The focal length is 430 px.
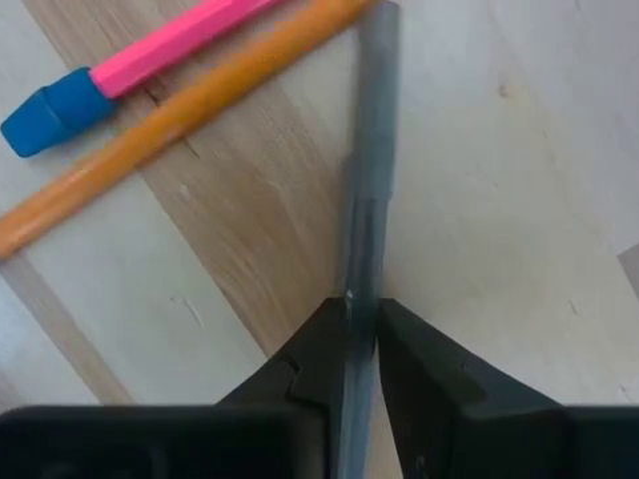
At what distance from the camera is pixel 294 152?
0.095 meters

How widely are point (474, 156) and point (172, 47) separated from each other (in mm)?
68

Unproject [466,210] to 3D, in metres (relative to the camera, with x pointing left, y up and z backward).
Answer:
(-0.034, 0.007, -0.099)

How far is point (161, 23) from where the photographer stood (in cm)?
9.0

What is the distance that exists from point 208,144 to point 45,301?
0.053 metres

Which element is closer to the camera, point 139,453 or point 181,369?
point 139,453

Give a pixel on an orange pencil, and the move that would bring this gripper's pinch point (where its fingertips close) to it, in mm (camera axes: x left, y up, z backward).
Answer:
[144,127], offset (47, 43, 18)

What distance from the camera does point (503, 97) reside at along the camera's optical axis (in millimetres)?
95

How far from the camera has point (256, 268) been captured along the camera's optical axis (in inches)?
3.93

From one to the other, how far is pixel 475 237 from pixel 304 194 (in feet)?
0.134

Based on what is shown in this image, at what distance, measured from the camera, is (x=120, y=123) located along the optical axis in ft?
0.305

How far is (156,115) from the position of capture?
9.0cm

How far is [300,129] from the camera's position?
94mm

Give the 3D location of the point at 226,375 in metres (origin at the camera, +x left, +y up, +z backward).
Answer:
(0.022, -0.033, -0.104)

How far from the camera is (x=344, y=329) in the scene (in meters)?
0.090

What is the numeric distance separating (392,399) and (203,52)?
0.272 feet

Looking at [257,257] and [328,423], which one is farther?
[257,257]

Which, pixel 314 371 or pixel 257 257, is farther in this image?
pixel 257 257

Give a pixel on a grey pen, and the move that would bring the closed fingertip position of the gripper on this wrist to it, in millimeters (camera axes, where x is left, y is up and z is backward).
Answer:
[366, 200], offset (0, 28, 13)
